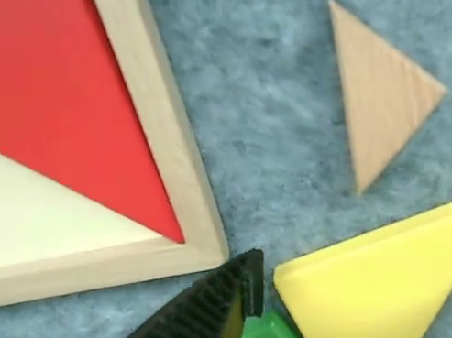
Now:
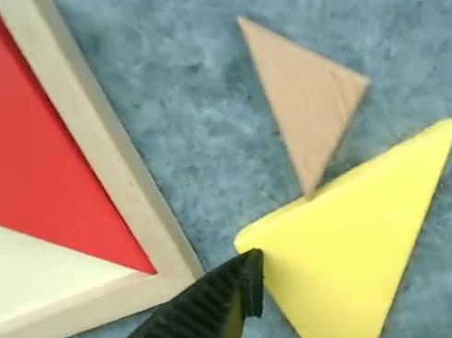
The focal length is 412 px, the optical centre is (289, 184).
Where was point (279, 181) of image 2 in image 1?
[327, 171]
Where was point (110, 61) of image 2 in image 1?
[180, 17]
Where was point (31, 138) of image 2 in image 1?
[83, 81]
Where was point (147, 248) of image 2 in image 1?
[179, 216]
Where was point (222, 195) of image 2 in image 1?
[264, 175]
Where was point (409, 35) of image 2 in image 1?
out of view
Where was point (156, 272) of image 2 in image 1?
[184, 242]
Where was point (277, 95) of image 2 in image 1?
[351, 85]
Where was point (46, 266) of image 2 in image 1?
[62, 216]
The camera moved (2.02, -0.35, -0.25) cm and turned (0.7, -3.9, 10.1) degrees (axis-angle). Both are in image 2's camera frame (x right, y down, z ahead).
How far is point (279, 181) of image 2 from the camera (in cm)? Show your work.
Same point in image 1: (327, 171)
Lens distortion: small
With the camera's turn undone = (327, 171) rotated by (-0.7, 3.9, -10.1) degrees = (353, 167)
Disparity in x = 353 - 279 = 74 px
Pixels from centre = 353 - 289 = 64 px
Depth = (focal length * move right - pixels from centre * move ahead) / disparity = (412 * 2.02 - 64 * (-0.25)) / 74 = (832.24 - (-16)) / 74 = 848.24 / 74 = 11.5 cm
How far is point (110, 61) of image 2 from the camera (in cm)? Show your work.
Same point in image 1: (180, 17)
Lens distortion: small
With the camera's turn undone = (180, 17) rotated by (-0.7, 3.9, -10.1) degrees = (183, 44)
Disparity in x = 183 - 110 = 73 px
Pixels from centre = 183 - 289 = -106 px
Depth = (focal length * move right - pixels from centre * move ahead) / disparity = (412 * 2.02 - (-106) * (-0.25)) / 73 = (832.24 - 26.5) / 73 = 805.74 / 73 = 11.0 cm
